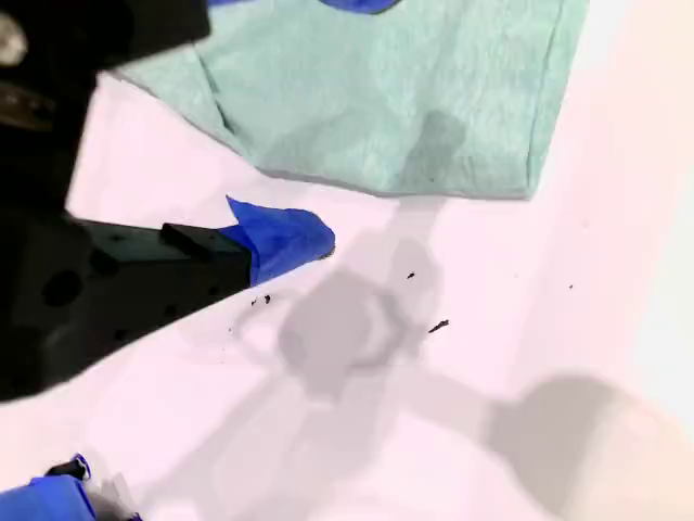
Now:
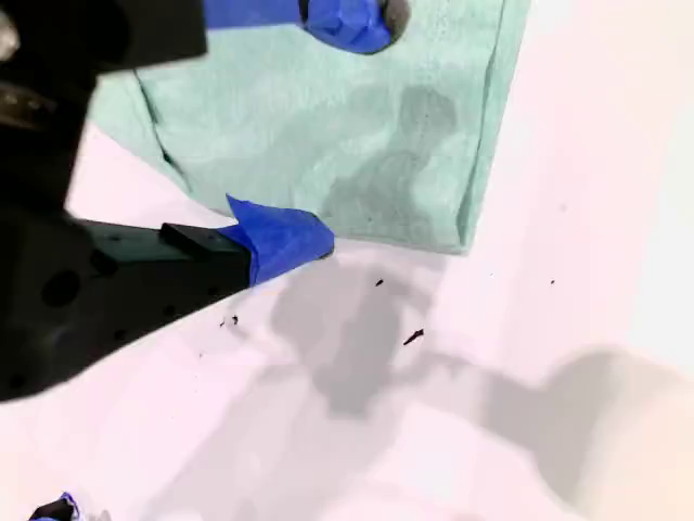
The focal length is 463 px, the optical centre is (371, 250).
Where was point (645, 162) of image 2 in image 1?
[672, 176]
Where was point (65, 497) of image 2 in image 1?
[77, 459]
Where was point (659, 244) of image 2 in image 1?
[677, 248]
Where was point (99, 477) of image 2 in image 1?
[110, 437]
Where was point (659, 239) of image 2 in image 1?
[678, 244]
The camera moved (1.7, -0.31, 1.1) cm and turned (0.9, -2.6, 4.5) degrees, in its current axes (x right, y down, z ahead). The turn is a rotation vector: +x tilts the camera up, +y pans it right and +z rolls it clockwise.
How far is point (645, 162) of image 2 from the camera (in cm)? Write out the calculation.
Same point in image 1: (672, 176)
Lens distortion: too large to triangulate
Estimated depth ≈ 9.3 cm
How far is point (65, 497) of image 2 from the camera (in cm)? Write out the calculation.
Same point in image 1: (77, 459)
Lens distortion: too large to triangulate
Estimated depth ≈ 19.7 cm
